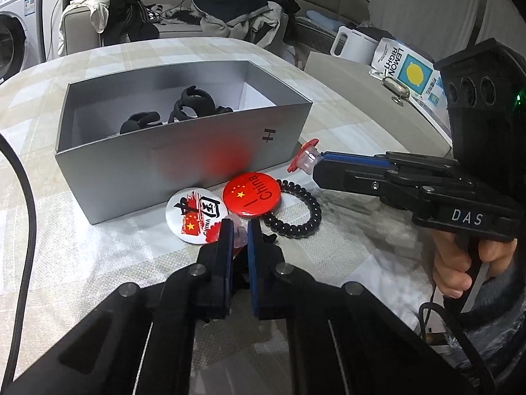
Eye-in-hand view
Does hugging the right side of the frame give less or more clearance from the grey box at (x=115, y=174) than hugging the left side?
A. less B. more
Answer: B.
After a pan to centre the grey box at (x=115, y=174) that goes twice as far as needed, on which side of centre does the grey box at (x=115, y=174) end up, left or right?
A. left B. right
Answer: B.
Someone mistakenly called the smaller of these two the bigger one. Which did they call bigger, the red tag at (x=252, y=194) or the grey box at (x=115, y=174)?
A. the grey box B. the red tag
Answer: B.
